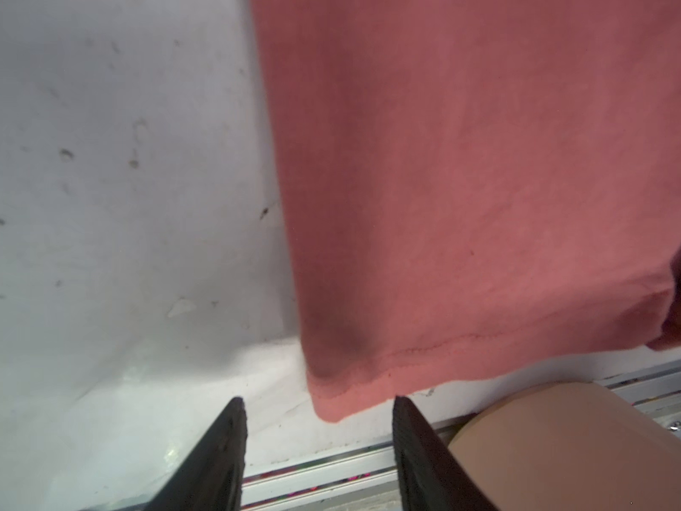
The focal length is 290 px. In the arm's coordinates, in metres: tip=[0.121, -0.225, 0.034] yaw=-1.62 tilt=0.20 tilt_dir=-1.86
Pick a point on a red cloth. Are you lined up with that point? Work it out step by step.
Red cloth: pixel (507, 146)
Where the gripper would land: (317, 369)
Gap right in the image ≈ 0.052 m
Gap up in the image ≈ 0.076 m
Image right, in the arm's axes = (cos(yaw), sin(yaw)) = (cos(-1.62), sin(-1.62)) = (-0.049, -0.999)
Image up, in the arm's axes = (-sin(yaw), cos(yaw)) = (0.999, -0.049)
Move = gap right · image right + gap up · image up = 0.052 · (-0.049, -0.999) + 0.076 · (0.999, -0.049) = (0.073, -0.056) m
Target = tip + move = (0.121, -0.225) + (0.073, -0.056) = (0.194, -0.281) m
Length of the move = √(0.073² + (-0.056)²) = 0.092 m
Lined up (within 0.02 m)? 0.092 ≥ 0.02, so no
